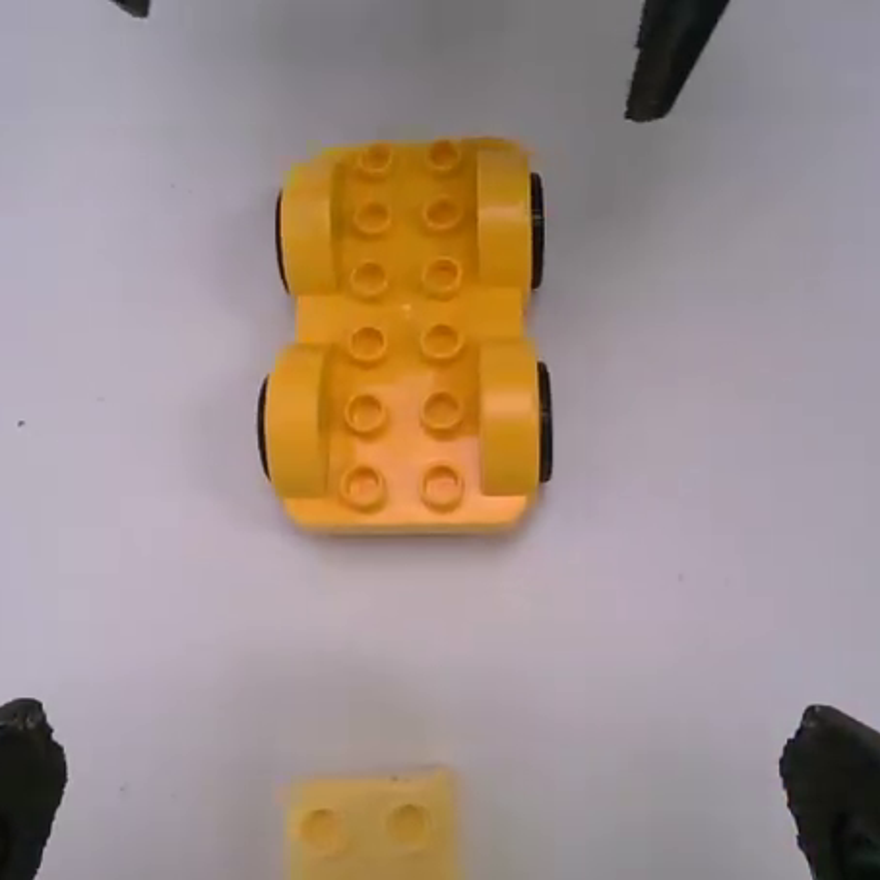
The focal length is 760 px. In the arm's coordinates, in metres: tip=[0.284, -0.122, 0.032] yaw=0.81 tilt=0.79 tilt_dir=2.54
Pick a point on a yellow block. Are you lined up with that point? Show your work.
Yellow block: pixel (371, 842)
Spot straight below the gripper: (474, 738)
Gap right in the picture ≈ -0.017 m
Gap up in the picture ≈ -0.018 m
Picture right, in the arm's axes = (cos(yaw), sin(yaw)) = (cos(0.81), sin(0.81)) = (0.689, 0.724)
Picture up, in the arm's axes = (-sin(yaw), cos(yaw)) = (-0.724, 0.689)
Move = gap right × picture right + gap up × picture up = -0.017 × (0.689, 0.724) + (-0.018) × (-0.724, 0.689) = (0.001, -0.025) m
Target = tip + move = (0.284, -0.122) + (0.001, -0.025) = (0.285, -0.147) m
Length of the move = √(0.001² + (-0.025)²) = 0.025 m
Lined up (within 0.02 m)? 0.025 ≥ 0.02, so no
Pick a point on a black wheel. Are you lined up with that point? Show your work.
Black wheel: pixel (543, 373)
Spot straight below the gripper: (474, 738)
Gap right in the picture ≈ 0.019 m
Gap up in the picture ≈ 0.073 m
Picture right, in the arm's axes = (cos(yaw), sin(yaw)) = (cos(0.81), sin(0.81)) = (0.689, 0.724)
Picture up, in the arm's axes = (-sin(yaw), cos(yaw)) = (-0.724, 0.689)
Move = gap right × picture right + gap up × picture up = 0.019 × (0.689, 0.724) + 0.073 × (-0.724, 0.689) = (-0.040, 0.064) m
Target = tip + move = (0.284, -0.122) + (-0.040, 0.064) = (0.244, -0.058) m
Length of the move = √((-0.040)² + 0.064²) = 0.075 m
Lined up (within 0.02 m)? 0.075 ≥ 0.02, so no
